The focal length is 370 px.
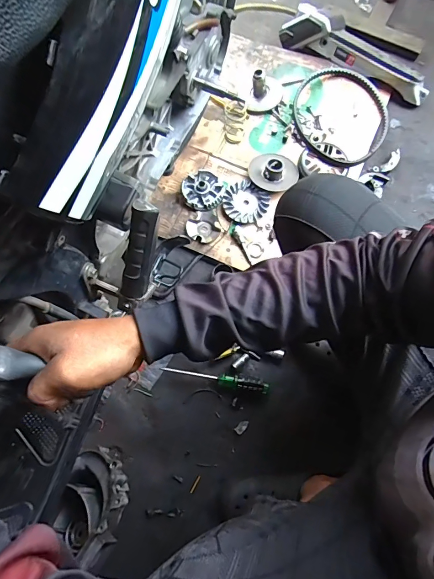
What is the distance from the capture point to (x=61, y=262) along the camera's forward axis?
40.4 centimetres

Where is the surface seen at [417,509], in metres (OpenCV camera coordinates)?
(0.180, 0.197, 0.328)

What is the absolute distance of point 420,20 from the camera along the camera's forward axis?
3.271ft

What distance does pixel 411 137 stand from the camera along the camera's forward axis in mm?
916

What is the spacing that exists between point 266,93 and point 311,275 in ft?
2.564

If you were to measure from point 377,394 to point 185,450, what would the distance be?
387 mm

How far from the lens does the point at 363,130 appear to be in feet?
2.959

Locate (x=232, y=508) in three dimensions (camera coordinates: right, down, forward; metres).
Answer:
(0.029, 0.405, 0.676)

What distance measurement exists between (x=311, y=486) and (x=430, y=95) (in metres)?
0.958

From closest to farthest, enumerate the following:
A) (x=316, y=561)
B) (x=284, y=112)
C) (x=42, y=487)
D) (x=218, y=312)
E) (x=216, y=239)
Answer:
(x=218, y=312), (x=316, y=561), (x=42, y=487), (x=216, y=239), (x=284, y=112)

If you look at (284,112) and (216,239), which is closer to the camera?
(216,239)

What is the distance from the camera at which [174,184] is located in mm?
895

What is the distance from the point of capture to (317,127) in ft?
2.997

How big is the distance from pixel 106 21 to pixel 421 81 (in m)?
0.939

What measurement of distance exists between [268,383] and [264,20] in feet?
3.205

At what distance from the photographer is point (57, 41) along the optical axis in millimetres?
223

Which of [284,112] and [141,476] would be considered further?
[284,112]

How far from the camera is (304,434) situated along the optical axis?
0.730 meters

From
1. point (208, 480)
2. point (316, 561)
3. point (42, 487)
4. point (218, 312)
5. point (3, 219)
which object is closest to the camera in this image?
point (3, 219)

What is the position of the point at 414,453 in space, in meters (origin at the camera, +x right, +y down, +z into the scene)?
(0.175, 0.145, 0.323)

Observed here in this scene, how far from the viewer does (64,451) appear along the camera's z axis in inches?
19.20

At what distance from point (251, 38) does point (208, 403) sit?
97.7 cm
